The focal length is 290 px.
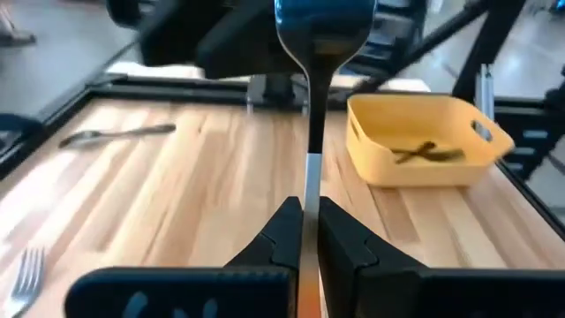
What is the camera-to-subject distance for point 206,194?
0.380 m

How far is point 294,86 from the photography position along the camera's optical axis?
0.570 meters

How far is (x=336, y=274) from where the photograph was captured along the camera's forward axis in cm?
7.1

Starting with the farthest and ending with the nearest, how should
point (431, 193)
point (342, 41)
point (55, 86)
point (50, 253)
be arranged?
point (55, 86) > point (431, 193) > point (50, 253) > point (342, 41)

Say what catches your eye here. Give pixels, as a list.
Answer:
- spoon (311,105)

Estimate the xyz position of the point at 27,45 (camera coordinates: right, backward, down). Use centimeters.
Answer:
(-276.6, -305.7, -125.1)

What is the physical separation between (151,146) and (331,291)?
0.444 meters

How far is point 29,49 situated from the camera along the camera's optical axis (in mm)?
2959

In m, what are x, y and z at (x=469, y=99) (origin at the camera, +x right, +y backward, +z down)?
(0.351, -0.538, -0.118)

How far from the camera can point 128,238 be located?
1.053 feet

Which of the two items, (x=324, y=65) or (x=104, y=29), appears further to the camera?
(x=104, y=29)

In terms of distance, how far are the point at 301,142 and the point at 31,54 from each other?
369.7 cm

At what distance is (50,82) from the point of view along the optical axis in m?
2.446

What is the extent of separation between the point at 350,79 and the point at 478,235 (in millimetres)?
429

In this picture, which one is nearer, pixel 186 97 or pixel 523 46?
pixel 186 97

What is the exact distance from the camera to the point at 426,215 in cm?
37.1

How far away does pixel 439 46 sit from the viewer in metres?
0.489

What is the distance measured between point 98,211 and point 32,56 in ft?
11.745
